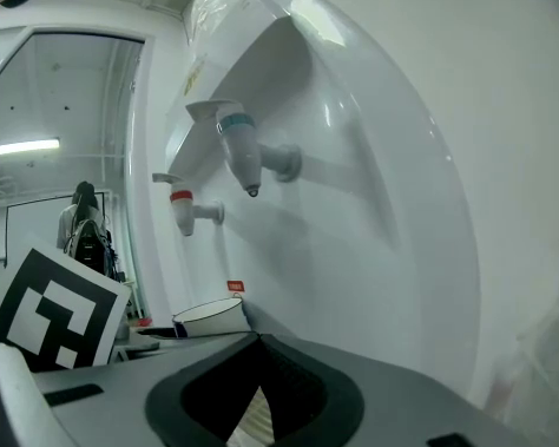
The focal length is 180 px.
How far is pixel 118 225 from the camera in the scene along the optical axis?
3.054m

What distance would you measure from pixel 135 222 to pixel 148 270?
194 millimetres

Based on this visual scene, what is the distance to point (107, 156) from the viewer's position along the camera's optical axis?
7.884 feet

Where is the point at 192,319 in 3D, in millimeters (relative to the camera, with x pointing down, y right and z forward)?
(101, -92, 160)

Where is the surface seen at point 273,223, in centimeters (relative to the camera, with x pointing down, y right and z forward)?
(0.0, -0.6, 15.3)

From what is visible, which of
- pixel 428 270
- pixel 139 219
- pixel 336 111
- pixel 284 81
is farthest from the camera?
pixel 139 219

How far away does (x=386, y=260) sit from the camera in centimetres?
9.6

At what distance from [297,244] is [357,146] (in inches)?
3.16

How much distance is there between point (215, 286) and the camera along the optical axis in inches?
8.87

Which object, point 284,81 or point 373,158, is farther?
point 284,81

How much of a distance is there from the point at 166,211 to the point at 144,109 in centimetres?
58.2

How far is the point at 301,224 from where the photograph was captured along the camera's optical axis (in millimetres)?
135

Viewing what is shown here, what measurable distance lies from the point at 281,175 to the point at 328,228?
0.188ft

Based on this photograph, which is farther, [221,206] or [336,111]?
[221,206]

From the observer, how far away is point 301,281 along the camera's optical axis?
0.449 feet

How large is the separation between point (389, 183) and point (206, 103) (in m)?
0.124

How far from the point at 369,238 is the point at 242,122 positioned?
4.08 inches

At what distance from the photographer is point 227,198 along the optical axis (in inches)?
7.66

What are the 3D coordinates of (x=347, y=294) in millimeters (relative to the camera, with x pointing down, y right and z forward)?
(47, 47, 113)

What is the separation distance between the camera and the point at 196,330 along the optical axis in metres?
0.126

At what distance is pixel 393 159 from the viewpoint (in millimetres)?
89

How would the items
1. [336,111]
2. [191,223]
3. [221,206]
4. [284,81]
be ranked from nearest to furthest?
[336,111], [284,81], [191,223], [221,206]

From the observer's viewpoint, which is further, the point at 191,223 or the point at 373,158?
the point at 191,223
